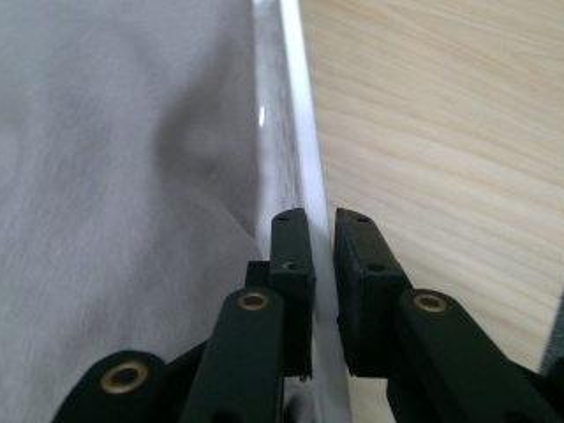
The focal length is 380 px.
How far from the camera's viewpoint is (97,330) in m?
0.158

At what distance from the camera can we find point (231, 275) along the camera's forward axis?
173 millimetres

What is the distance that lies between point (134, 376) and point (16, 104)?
18.5 centimetres

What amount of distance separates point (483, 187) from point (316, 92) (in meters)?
0.095

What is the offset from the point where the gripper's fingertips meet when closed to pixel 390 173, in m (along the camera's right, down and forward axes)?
(0.044, -0.027, 0.072)

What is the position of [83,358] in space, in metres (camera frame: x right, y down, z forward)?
(-0.080, 0.060, 0.154)

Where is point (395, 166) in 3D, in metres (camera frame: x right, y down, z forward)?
(0.055, -0.022, 0.186)

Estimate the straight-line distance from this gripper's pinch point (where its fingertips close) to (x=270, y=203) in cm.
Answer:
7.4

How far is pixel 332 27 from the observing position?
21.2cm

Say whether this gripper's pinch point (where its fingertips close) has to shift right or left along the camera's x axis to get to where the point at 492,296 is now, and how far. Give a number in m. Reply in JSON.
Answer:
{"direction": "right", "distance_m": 0.083}

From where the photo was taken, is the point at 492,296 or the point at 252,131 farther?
the point at 252,131

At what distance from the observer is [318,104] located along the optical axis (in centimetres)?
19.7

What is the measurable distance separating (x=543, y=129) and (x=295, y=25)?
5.64 inches

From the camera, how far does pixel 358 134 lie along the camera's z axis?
0.191 metres

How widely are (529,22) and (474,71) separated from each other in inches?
1.90

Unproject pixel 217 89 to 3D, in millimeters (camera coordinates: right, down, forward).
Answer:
(-33, -63, 198)

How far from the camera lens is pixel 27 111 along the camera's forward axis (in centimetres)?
18.5

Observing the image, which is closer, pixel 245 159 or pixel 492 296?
pixel 492 296

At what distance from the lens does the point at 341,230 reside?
9.4cm

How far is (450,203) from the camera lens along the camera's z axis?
0.179 meters

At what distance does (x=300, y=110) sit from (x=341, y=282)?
5.5 centimetres

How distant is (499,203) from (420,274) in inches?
2.07

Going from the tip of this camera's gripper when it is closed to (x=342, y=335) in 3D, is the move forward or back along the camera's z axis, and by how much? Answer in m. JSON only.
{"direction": "back", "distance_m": 0.029}

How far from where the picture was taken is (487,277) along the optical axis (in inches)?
6.65

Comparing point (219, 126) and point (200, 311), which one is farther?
point (219, 126)
